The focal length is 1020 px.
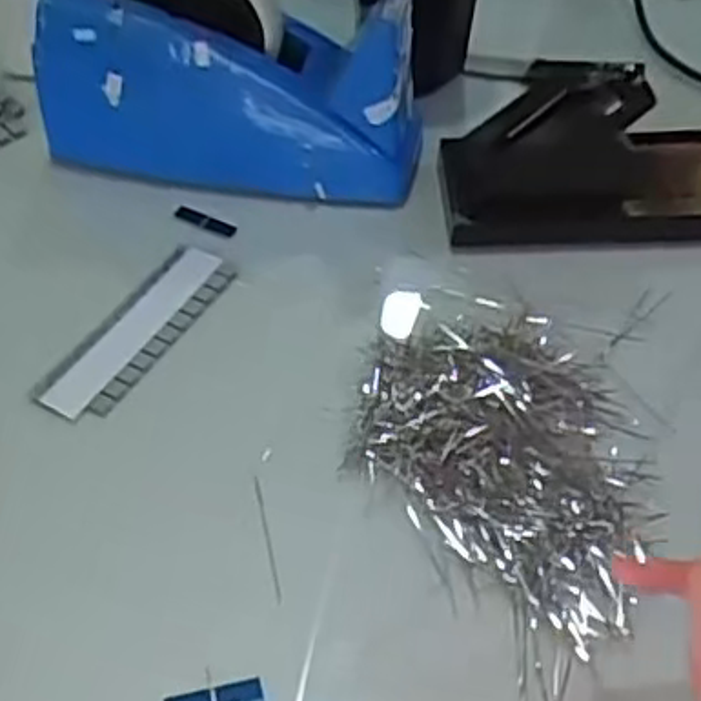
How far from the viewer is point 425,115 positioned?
64.2cm

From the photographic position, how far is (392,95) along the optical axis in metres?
0.55

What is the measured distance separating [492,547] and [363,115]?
248mm

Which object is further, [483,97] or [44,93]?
[483,97]

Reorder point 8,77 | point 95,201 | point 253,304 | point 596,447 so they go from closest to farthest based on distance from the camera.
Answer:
1. point 596,447
2. point 253,304
3. point 95,201
4. point 8,77

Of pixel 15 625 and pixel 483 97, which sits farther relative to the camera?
pixel 483 97

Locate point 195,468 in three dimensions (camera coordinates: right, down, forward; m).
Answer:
(-0.071, 0.054, 0.463)

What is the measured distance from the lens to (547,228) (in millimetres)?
563

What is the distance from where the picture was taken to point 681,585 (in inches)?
14.31

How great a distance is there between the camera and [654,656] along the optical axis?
410 mm

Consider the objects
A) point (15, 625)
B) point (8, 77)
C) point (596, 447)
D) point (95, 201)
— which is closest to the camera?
point (15, 625)

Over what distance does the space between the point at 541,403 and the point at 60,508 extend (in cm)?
22.9

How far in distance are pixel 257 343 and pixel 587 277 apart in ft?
0.60

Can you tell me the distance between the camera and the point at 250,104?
1.869 ft

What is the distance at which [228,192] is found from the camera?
58.7 cm

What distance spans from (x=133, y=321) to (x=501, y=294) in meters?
0.19

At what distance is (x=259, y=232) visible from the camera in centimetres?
57.2

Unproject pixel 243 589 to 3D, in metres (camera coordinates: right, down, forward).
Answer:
(-0.045, 0.101, 0.427)

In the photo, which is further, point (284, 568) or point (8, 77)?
point (8, 77)

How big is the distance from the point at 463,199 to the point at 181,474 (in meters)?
0.22

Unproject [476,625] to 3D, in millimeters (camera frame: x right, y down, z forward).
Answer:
(52, 114, 421)

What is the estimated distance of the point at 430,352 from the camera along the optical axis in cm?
50.7

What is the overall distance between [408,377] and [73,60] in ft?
0.82
